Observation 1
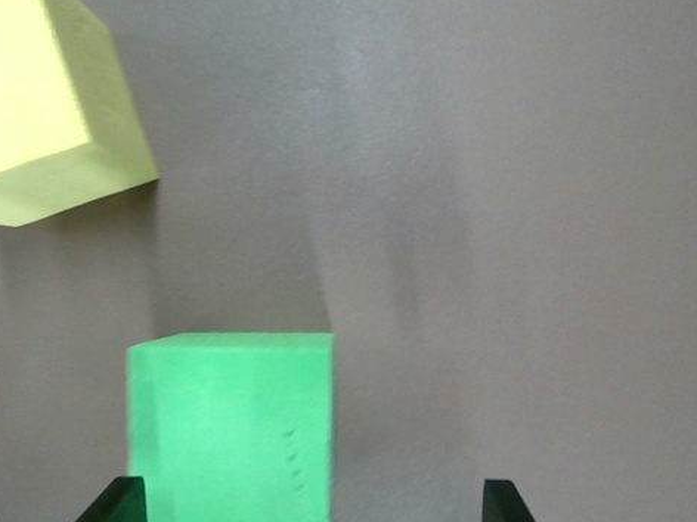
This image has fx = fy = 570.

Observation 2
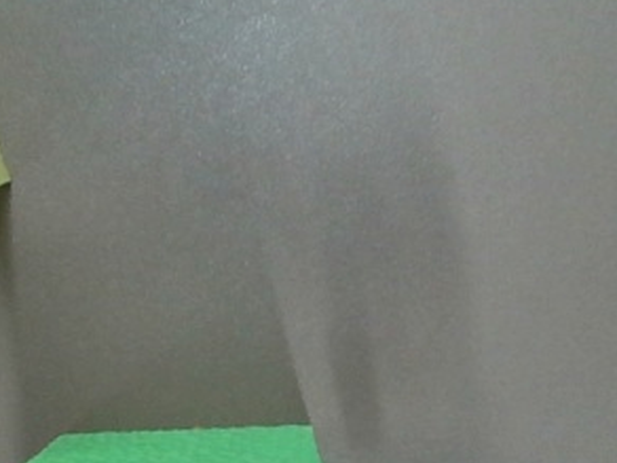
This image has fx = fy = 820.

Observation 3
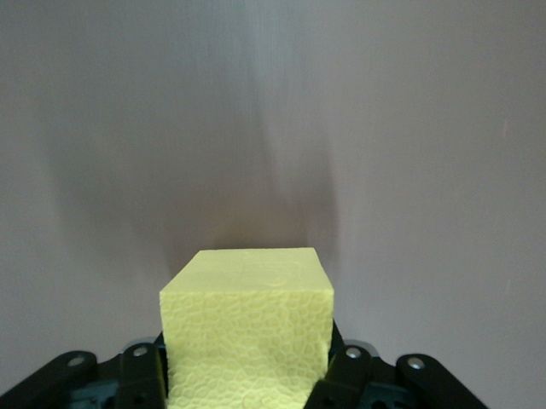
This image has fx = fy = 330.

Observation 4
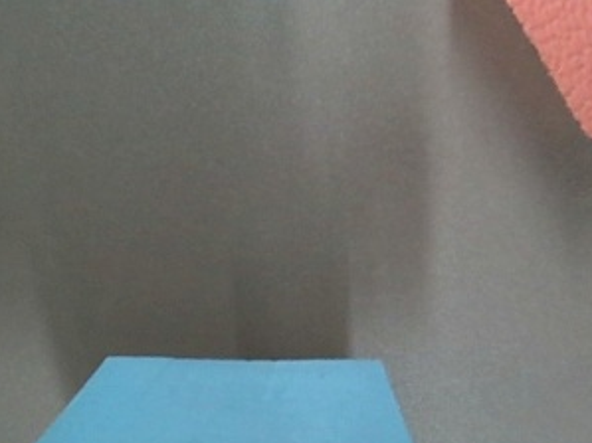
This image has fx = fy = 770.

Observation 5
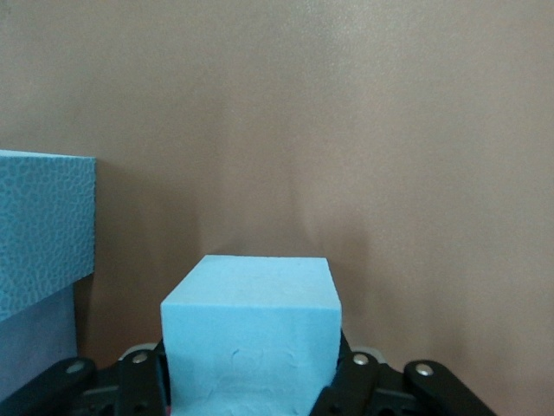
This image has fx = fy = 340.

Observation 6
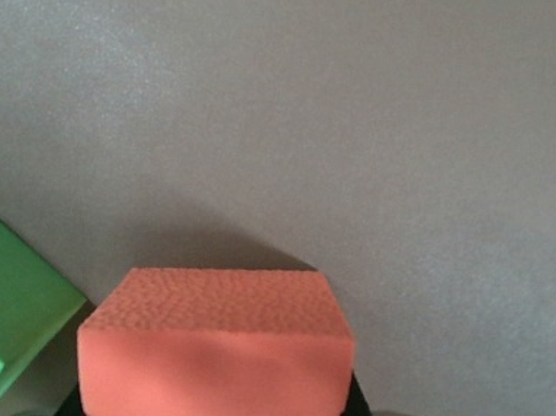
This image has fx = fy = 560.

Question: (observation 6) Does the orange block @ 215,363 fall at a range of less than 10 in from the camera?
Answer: yes

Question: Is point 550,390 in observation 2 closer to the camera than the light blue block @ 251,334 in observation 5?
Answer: no

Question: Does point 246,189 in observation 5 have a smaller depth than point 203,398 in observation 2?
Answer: yes

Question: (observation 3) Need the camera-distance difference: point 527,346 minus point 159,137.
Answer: 1.1 in

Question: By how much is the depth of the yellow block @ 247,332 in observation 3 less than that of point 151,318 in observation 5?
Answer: 2.5 in

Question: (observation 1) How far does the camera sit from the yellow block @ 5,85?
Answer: 6.5 in

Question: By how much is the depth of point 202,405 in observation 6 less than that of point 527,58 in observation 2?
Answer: 3.1 in

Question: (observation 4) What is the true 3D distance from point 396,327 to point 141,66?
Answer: 3.5 in

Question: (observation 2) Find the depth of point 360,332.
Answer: 7.6 in

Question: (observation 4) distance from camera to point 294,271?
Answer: 7.4 in

